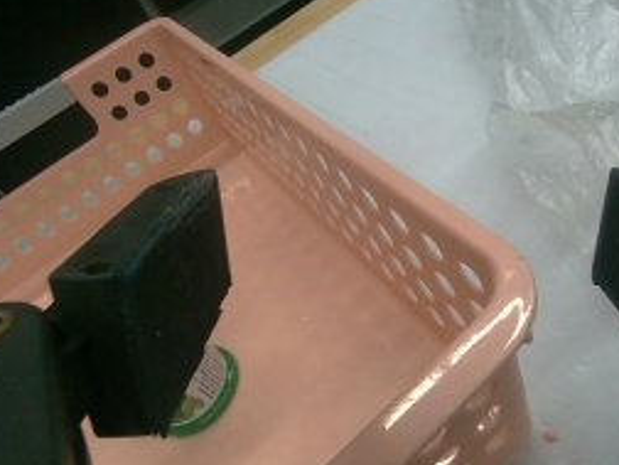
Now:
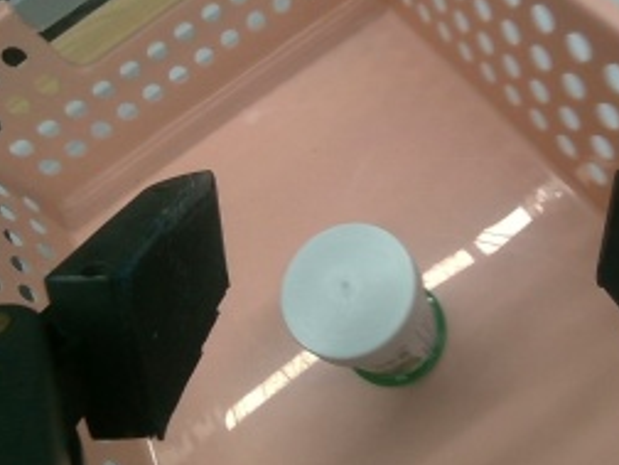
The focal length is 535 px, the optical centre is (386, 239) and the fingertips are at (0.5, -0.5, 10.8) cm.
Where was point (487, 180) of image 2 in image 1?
[300, 276]
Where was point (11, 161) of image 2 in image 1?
out of view
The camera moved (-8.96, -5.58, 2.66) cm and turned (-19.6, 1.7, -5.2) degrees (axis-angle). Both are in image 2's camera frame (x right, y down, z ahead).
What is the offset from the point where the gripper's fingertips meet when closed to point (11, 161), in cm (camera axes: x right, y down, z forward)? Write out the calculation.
Match in image 1: out of view, so can't triangulate
Depth ≈ 23.7 cm
Right of the camera ≈ -16.8 cm
Down from the camera ≈ -3.5 cm
From the fingertips = (right, down, depth) − fingertips = (-16.8, -3.5, 23.7) − (0.5, -0.5, 10.8) = (-17.3, -3.0, 12.9) cm
Would closing now pinch that exact spot? no
